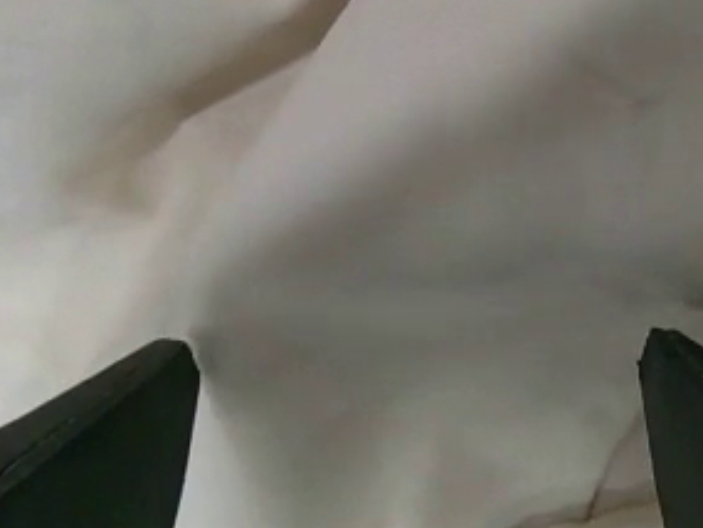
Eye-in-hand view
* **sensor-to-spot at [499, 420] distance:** 179 mm
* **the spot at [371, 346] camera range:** 170 mm
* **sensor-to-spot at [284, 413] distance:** 181 mm
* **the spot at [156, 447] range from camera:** 135 mm
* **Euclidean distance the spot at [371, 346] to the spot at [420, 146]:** 42 mm
